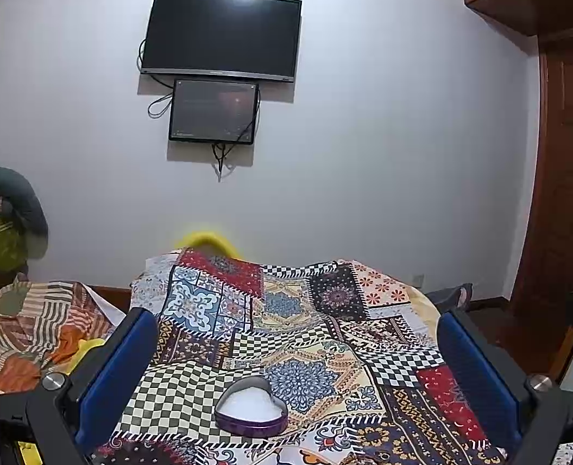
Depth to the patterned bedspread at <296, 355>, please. Roughly 0.59 meters
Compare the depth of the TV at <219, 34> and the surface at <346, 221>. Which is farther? The surface at <346, 221>
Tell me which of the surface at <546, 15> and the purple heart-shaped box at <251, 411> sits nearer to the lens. The purple heart-shaped box at <251, 411>
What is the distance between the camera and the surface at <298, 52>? Roughly 1.48 meters
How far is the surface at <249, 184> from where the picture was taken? Roughly 1.60 meters
